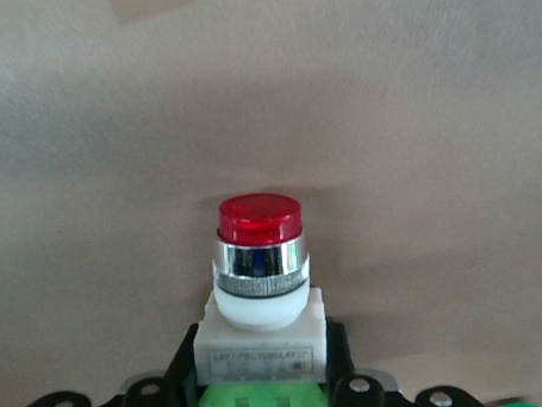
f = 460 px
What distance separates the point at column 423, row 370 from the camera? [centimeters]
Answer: The camera is 16.2cm from the point at column 423, row 370.
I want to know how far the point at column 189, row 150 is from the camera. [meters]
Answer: That's 0.139m.
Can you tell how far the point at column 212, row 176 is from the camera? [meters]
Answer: The camera is 0.141m from the point at column 212, row 176.
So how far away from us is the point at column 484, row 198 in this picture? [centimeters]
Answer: The camera is 14.1cm from the point at column 484, row 198.
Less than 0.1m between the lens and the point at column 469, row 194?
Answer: no
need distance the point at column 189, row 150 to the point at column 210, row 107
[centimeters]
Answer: Around 1.4cm.
